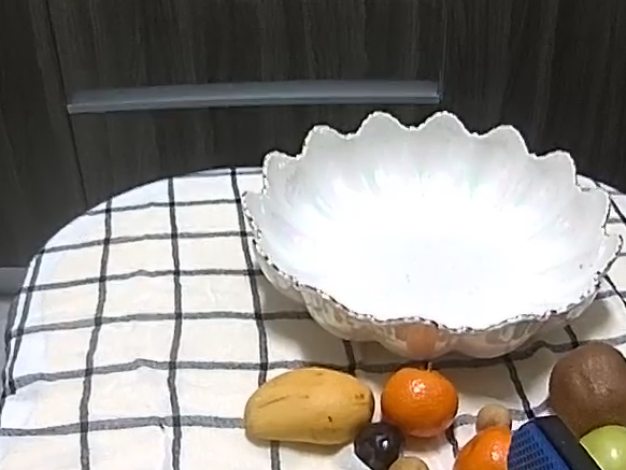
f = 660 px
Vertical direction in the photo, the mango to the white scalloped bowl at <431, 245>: up.
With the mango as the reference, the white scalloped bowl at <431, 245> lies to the right in the picture.
